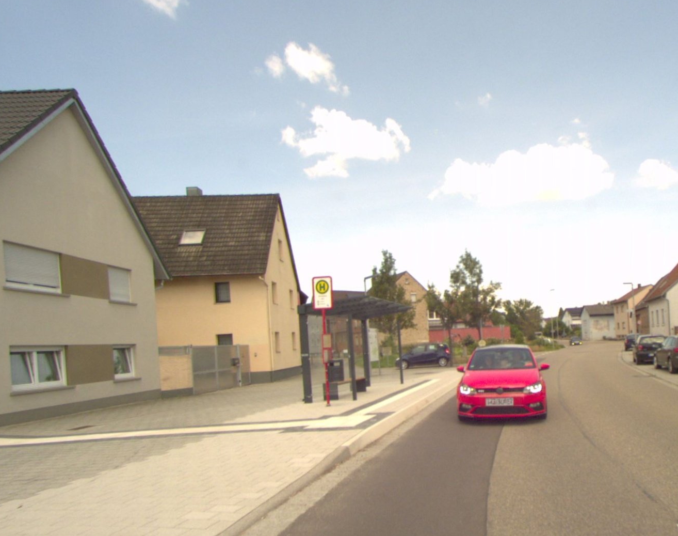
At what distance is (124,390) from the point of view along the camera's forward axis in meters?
17.1

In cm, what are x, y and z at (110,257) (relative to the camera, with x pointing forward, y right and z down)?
(1760, -674, -8)

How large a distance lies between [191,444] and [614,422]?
746cm

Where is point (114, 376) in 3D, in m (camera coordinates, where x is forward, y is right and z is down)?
(16.89, -6.68, 3.57)

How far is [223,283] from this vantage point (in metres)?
25.9

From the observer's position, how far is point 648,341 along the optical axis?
63.0 ft

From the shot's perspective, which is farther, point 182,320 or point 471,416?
point 182,320

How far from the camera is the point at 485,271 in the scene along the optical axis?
3246 centimetres

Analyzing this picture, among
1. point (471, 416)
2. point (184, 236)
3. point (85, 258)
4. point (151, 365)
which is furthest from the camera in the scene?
point (184, 236)

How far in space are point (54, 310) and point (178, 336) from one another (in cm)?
1081

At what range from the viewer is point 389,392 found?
1434 centimetres

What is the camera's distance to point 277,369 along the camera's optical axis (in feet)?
83.8

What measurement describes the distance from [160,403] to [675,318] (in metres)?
40.0

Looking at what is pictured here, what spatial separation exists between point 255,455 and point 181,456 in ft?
4.26

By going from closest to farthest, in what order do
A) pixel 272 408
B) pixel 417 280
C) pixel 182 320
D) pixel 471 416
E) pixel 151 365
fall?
pixel 471 416 < pixel 272 408 < pixel 151 365 < pixel 182 320 < pixel 417 280

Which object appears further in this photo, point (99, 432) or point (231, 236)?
point (231, 236)

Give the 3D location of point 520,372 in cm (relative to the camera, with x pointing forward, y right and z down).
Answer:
(866, 363, 204)

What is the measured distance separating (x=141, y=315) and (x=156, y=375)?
7.28 feet

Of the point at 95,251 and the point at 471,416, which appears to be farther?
the point at 95,251

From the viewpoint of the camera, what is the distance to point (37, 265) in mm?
15043

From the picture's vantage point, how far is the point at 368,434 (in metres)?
7.50

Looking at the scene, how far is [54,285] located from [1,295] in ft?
5.68

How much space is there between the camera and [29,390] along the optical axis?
46.5 ft
